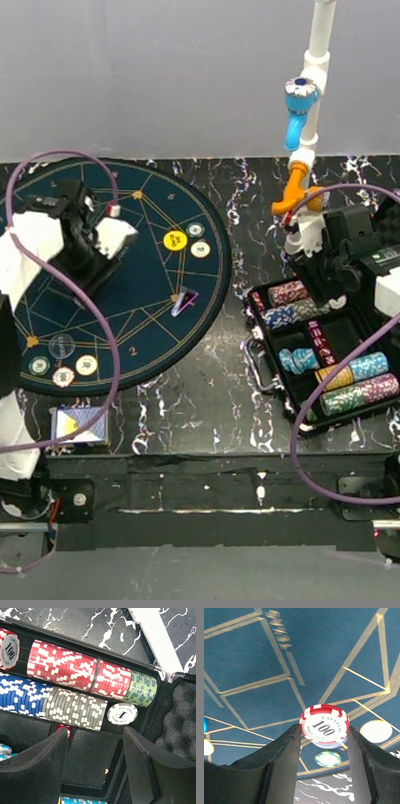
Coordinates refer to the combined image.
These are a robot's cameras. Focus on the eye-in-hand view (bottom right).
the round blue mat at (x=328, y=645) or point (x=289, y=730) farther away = round blue mat at (x=328, y=645)
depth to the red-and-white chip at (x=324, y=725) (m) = 0.13
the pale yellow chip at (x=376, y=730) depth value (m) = 0.23
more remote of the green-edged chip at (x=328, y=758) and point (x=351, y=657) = green-edged chip at (x=328, y=758)
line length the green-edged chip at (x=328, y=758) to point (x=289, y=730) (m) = 0.17
